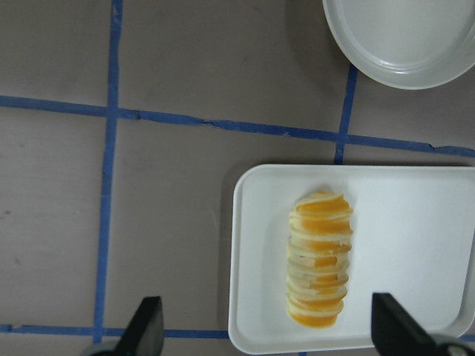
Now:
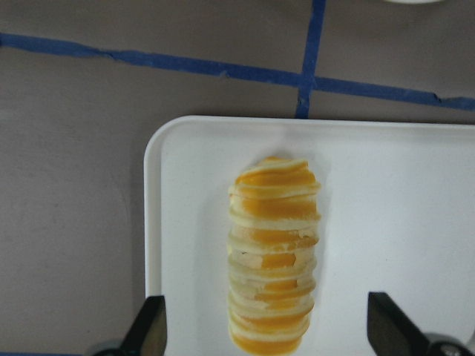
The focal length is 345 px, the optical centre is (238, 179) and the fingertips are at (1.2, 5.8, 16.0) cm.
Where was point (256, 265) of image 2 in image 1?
[311, 265]
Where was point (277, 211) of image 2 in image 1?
[325, 229]
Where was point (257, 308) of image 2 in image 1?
[310, 294]
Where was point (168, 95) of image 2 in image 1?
[248, 150]
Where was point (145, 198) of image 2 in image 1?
[233, 220]
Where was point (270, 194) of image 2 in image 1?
[321, 217]
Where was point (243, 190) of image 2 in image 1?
[302, 215]
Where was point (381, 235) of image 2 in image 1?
[393, 243]
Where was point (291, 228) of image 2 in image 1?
[334, 239]
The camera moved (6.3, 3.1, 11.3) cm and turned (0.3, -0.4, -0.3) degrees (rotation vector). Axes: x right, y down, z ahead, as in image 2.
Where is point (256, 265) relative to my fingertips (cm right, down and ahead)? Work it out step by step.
Match in image 1: (311, 265)
Lens distortion: small
Corrected for the turn = (311, 265) rotated by (-0.3, 0.4, 0.3) degrees = (313, 267)
Parallax in x = 313 - 256 = 57 px
Pixels from centre = 313 - 238 = 75 px
Depth = (focal length * move right - pixels from centre * move ahead) / parallax = (345 * 6.3 - 75 * 11.3) / 57 = (2173.5 - 847.5) / 57 = 1326 / 57 = 23.3 cm
Right of the camera = (x - centre x) * depth / focal length = (256 - 238) * 23.3 / 345 = 1.2 cm
Down from the camera = (y - centre y) * depth / focal length = (265 - 179) * 23.3 / 345 = 5.8 cm
From the fingertips = (right, down, depth) - fingertips = (1.2, 5.8, 23.3) - (1.2, 5.8, 16.0) = (0.0, 0.0, 7.3) cm
Is that point where the fingertips would close? no
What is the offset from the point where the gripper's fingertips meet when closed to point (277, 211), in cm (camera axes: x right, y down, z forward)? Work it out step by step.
Match in image 1: (325, 229)
Lens distortion: small
Corrected for the turn = (325, 229) rotated by (-0.3, 0.4, 0.3) degrees = (327, 231)
Parallax in x = 327 - 277 = 50 px
Pixels from centre = 327 - 238 = 89 px
Depth = (focal length * move right - pixels from centre * move ahead) / parallax = (345 * 6.3 - 89 * 11.3) / 50 = (2173.5 - 1005.7) / 50 = 1167.8 / 50 = 23.4 cm
Right of the camera = (x - centre x) * depth / focal length = (277 - 238) * 23.4 / 345 = 2.6 cm
Down from the camera = (y - centre y) * depth / focal length = (211 - 179) * 23.4 / 345 = 2.2 cm
From the fingertips = (right, down, depth) - fingertips = (2.6, 2.2, 23.4) - (1.2, 5.8, 16.0) = (1.4, -3.6, 7.4) cm
Is that point where the fingertips would close? no
